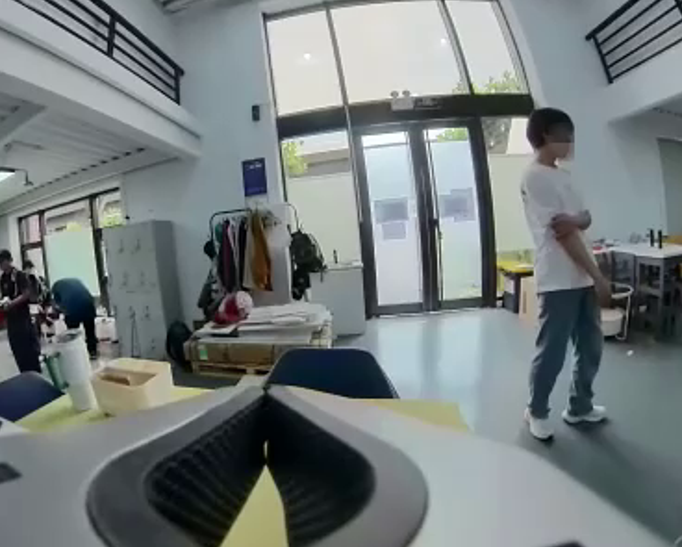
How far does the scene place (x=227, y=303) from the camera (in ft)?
7.873

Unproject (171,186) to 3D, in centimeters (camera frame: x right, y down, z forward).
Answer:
(-223.1, -117.5, 317.2)

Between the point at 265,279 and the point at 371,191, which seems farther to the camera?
the point at 371,191

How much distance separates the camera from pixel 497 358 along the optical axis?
2.439 metres

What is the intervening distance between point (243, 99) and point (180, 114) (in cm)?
87.4

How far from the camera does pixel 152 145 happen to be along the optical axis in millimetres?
2444

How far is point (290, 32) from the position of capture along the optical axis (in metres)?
3.169

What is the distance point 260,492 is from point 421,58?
14.796 ft

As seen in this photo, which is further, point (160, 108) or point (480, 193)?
point (480, 193)

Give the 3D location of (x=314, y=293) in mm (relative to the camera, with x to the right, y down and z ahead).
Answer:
(-293, 229, 3115)

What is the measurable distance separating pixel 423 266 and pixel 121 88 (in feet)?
12.525

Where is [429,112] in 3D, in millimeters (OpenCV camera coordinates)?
(1203, -2018, 3321)

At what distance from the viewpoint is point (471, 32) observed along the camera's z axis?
3189 mm

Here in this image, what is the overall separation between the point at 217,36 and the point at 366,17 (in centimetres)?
212.9

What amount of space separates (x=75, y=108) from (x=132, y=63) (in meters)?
1.356

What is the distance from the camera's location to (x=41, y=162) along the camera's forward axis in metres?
2.207

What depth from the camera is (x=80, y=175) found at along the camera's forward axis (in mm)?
2952

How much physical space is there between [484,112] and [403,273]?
2.388 m

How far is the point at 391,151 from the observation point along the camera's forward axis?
11.370 feet

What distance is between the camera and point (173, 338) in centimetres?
236.1

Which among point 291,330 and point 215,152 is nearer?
point 291,330
